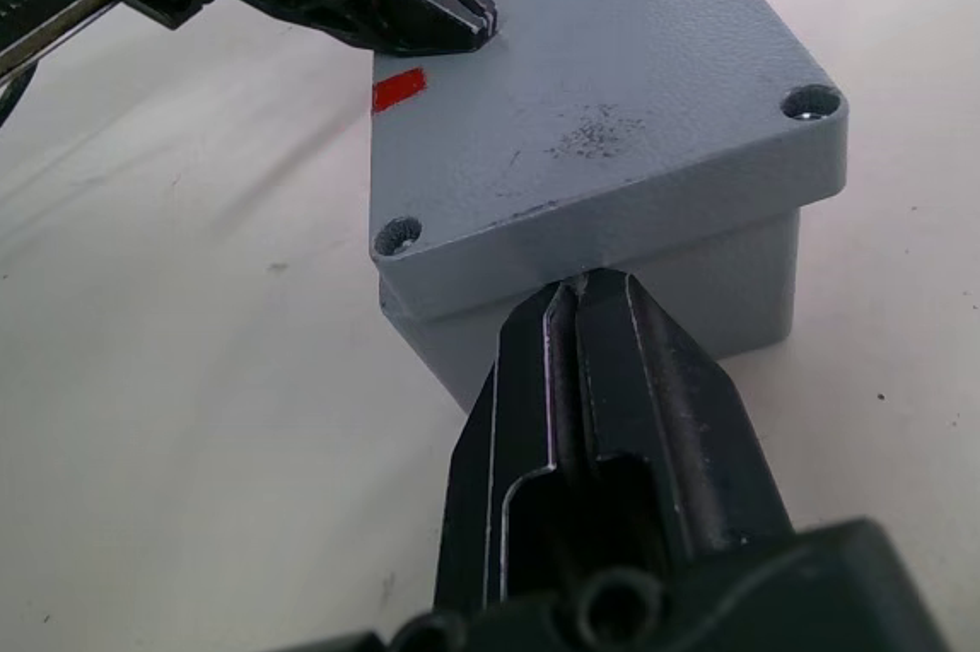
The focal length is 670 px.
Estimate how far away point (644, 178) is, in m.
0.089
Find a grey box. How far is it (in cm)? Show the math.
Pixel: (644, 127)
Opposite edges: (371, 199), (845, 105)
Apparent size = sqrt((845 - 371)**2 + (199 - 105)**2) = 483 px
Real size ~ 6.8 cm
Depth = focal length * real size / apparent size = 670 * 6.8 / 483 = 9.4 cm
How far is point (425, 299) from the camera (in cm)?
9.9
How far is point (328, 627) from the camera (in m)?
0.111
